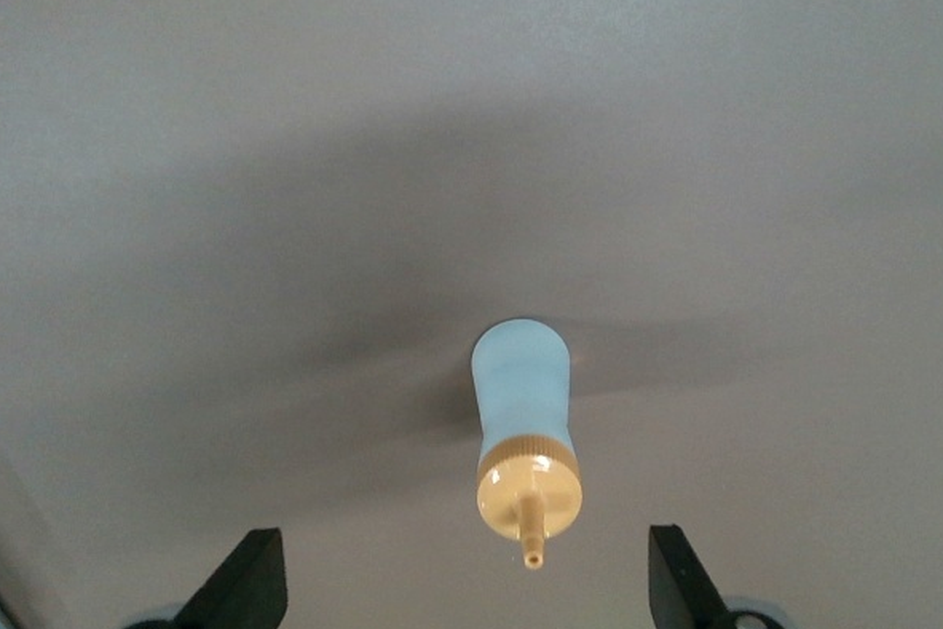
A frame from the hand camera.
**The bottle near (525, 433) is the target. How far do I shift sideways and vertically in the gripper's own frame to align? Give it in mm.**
20 to the right and 21 down

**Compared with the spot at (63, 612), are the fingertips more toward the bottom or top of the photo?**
top

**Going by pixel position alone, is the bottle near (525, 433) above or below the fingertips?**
above

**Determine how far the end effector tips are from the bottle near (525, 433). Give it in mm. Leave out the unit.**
153

